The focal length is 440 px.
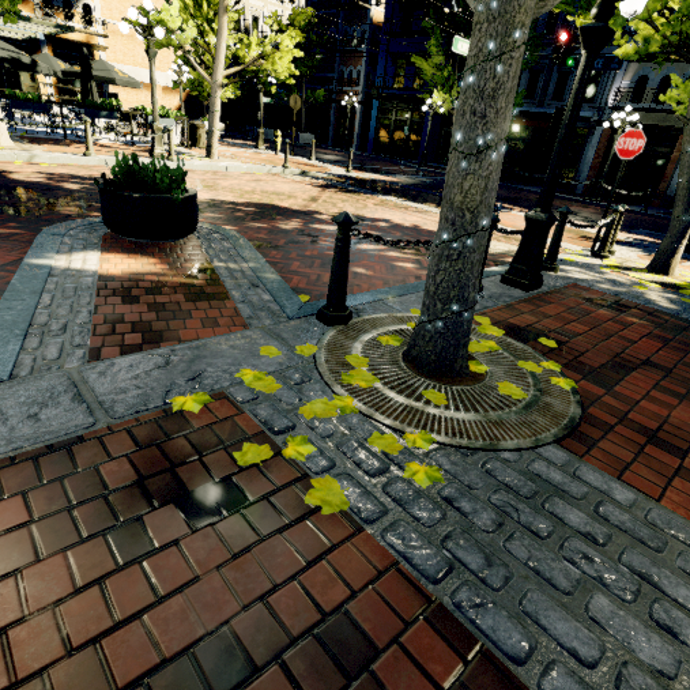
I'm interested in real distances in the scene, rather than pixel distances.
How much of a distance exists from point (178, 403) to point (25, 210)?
565 cm

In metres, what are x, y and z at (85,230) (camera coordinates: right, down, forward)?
(-2.99, -1.32, 5.13)

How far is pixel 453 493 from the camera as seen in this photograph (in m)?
2.00

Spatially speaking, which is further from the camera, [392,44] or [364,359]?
[392,44]

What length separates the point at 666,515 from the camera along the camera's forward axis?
2012 mm

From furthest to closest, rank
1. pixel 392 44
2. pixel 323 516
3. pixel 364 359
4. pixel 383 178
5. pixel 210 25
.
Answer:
pixel 392 44
pixel 383 178
pixel 210 25
pixel 364 359
pixel 323 516

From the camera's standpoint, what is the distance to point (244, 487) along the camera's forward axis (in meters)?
1.93

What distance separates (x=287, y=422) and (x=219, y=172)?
12.0 meters

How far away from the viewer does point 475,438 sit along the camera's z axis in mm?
2368

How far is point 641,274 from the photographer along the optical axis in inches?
258

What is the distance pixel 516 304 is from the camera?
4661 mm

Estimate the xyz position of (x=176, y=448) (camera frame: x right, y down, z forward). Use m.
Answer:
(-0.80, 0.49, 2.11)

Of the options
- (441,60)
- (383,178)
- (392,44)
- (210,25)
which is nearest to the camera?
(210,25)

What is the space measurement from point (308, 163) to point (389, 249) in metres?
13.0

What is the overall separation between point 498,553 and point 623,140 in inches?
305

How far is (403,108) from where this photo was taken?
29432 millimetres

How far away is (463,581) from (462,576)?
2 cm

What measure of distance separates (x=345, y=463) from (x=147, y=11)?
1336cm

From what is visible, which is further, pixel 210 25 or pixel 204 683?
pixel 210 25

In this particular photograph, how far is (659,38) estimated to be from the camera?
6093 mm

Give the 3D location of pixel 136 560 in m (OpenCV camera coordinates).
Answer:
(-0.74, 0.77, 1.59)

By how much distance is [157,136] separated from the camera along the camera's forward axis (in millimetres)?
12405

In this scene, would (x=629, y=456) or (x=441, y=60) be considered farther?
(x=441, y=60)
